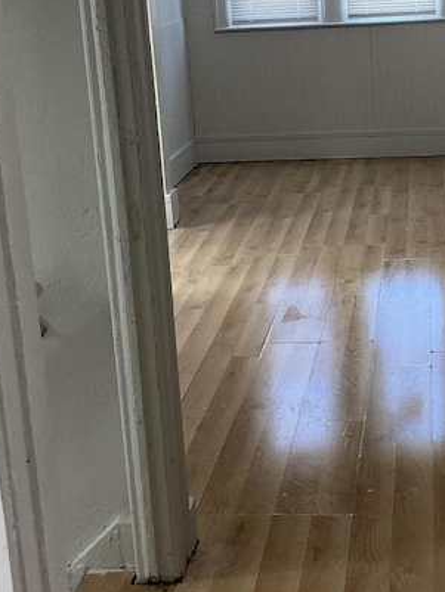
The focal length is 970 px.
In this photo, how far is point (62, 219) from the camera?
2.22 m

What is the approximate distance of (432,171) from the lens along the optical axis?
20.4ft

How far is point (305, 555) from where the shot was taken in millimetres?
2474

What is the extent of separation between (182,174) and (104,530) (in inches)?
173

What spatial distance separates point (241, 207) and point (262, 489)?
3.22 m

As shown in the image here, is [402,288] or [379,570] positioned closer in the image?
[379,570]

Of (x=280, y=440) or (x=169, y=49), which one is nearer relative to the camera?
(x=280, y=440)

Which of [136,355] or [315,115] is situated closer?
[136,355]

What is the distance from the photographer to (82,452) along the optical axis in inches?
95.1

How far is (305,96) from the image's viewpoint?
6.72 metres

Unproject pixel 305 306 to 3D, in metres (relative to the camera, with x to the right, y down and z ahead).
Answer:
(0.36, 0.04, 4.16)

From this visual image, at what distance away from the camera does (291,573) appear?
242 centimetres

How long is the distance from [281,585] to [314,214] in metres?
3.37

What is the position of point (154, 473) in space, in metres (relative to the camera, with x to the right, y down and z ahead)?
(-0.15, 0.41, 2.33)

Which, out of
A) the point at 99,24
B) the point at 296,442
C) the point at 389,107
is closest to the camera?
the point at 99,24

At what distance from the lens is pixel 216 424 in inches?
126

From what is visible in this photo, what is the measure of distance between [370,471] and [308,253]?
2.17m

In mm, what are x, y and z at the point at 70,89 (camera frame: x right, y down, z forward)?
(-330, -451, 2115)

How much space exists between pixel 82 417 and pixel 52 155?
64 centimetres

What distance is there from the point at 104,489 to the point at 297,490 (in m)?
0.60

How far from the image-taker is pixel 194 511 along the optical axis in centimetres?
263

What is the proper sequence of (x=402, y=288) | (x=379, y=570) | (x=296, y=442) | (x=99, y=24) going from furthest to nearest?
(x=402, y=288) > (x=296, y=442) > (x=379, y=570) > (x=99, y=24)

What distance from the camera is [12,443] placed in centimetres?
108
